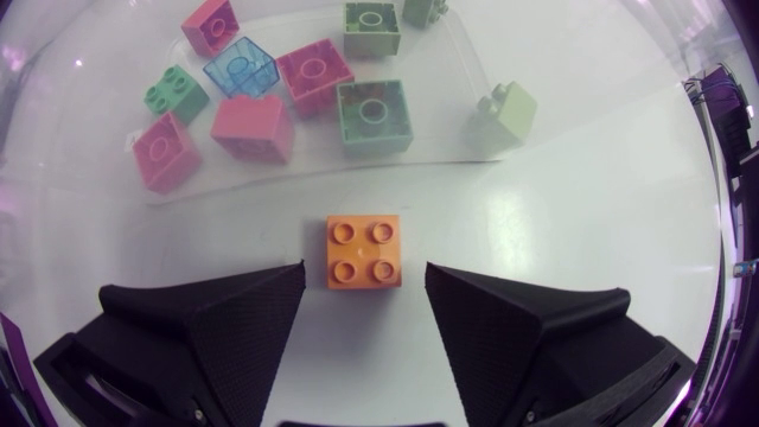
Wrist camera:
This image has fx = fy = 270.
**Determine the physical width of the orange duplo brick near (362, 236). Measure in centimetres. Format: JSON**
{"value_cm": 3.0}

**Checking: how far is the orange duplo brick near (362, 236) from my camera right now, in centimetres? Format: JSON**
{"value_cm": 11.3}

